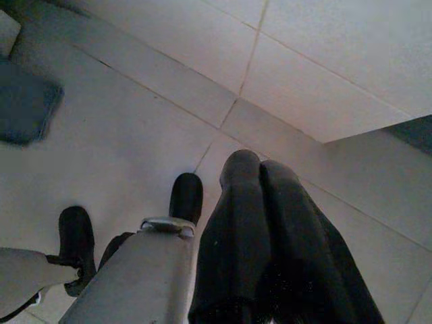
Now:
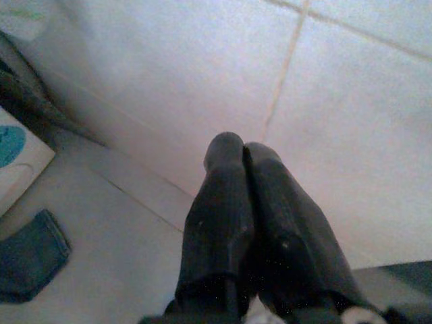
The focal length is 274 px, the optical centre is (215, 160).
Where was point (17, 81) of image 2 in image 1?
out of view
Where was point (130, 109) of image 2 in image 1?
out of view
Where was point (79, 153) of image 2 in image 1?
[47, 24]
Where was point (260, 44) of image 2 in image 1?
out of view
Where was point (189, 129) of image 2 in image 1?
out of view
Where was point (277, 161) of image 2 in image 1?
on the gripper
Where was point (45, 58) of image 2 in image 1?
out of view
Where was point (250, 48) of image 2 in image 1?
out of view
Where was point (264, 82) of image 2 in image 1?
out of view
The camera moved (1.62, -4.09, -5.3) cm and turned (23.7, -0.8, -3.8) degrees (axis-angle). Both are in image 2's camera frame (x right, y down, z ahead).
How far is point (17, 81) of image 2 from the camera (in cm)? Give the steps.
In image 1: out of view, so can't triangulate
Estimated depth ≈ 55.4 cm
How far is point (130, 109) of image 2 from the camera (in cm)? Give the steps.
In image 1: out of view, so can't triangulate
Estimated depth ≈ 45.2 cm
